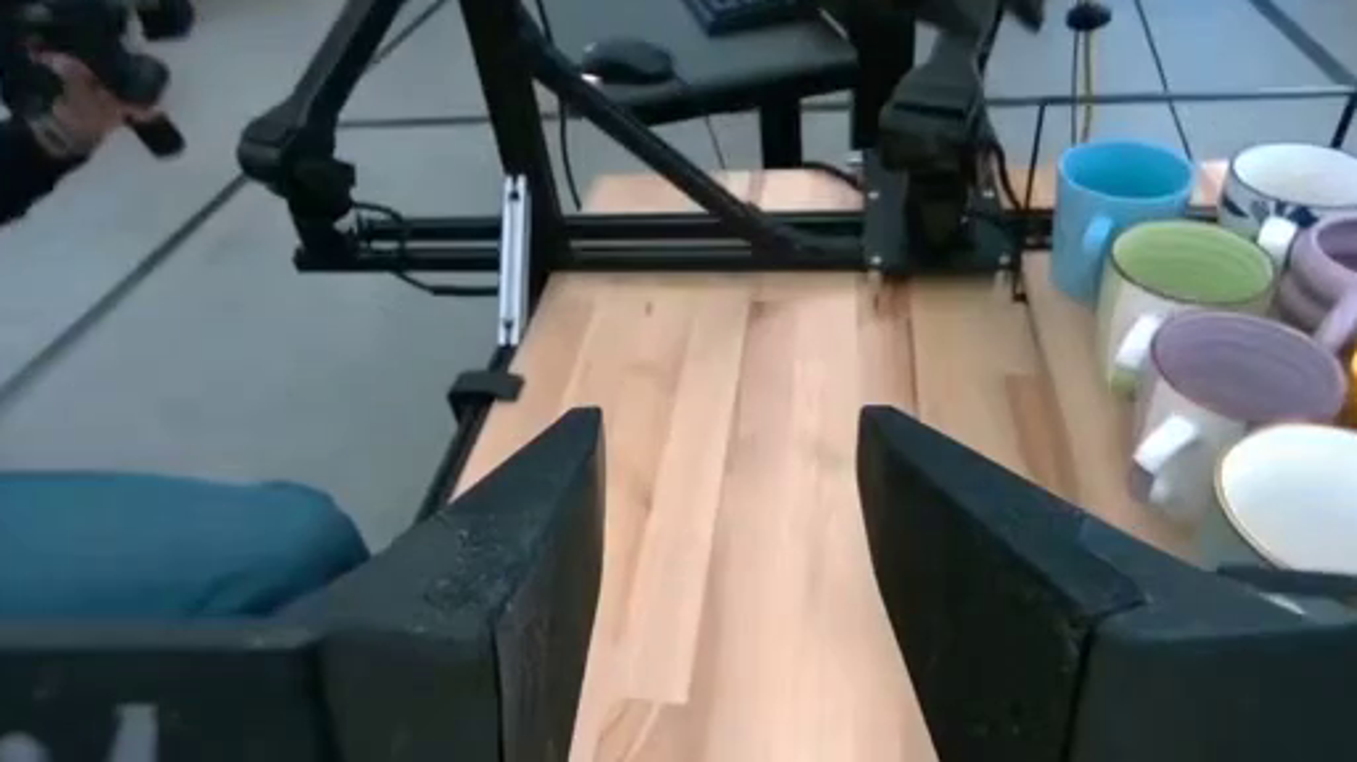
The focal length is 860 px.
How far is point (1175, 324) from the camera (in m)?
0.47
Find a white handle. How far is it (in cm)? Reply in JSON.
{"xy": [1138, 337], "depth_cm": 48.5}
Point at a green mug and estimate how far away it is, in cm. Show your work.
Position in the image: (1181, 263)
Opposite edges: (1098, 331), (1245, 241)
Apparent span = sqrt((1245 - 1098)^2 + (331 - 241)^2) = 172 px
Real span: about 10.1 cm
Distance = focal length * real span / apparent span = 860 * 10.1 / 172 = 50.5 cm
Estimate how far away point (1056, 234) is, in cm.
64.7
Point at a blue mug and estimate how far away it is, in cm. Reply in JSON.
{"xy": [1128, 181], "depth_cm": 62.7}
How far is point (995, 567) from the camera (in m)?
0.07
